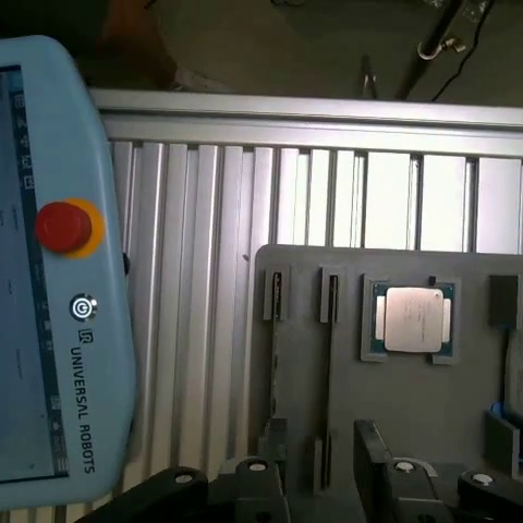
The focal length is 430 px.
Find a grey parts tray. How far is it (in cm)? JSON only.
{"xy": [315, 378], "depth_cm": 29.3}
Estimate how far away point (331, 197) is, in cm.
30.6
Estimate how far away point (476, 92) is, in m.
1.11
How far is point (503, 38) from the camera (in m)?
1.13
